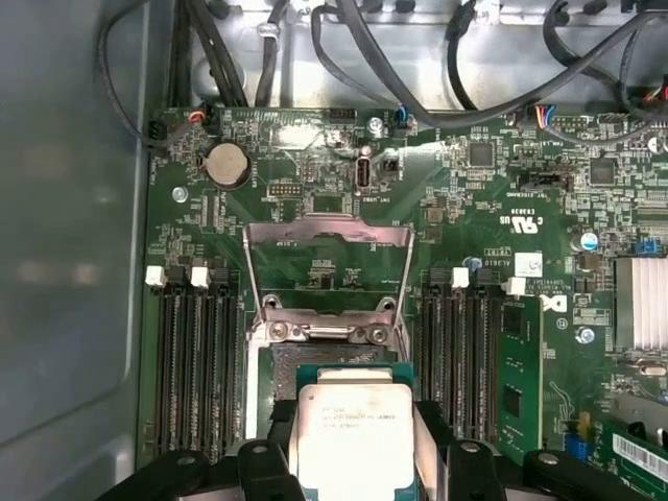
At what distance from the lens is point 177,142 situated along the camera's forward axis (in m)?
0.20

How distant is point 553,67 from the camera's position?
215 mm

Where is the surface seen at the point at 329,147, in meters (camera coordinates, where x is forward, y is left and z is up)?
(0.202, 0.001, 0.052)

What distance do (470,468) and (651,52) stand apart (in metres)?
0.23

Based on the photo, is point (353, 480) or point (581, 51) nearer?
point (353, 480)

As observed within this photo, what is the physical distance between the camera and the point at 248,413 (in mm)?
193

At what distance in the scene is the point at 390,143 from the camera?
0.20 meters

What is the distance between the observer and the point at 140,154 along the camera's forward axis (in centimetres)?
19.7

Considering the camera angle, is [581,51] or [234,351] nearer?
[234,351]

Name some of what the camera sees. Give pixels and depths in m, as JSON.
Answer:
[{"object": "cpu cover", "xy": [329, 233], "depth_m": 0.198}]

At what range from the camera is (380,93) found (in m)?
0.21

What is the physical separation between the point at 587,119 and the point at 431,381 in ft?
0.48

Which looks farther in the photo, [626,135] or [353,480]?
[626,135]

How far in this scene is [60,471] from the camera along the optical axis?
147 mm

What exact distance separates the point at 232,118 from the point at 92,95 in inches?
2.46

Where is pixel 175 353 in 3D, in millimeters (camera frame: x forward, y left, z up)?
(196, 74, -47)

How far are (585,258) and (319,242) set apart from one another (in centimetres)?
12.4

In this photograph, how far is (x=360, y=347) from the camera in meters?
0.19
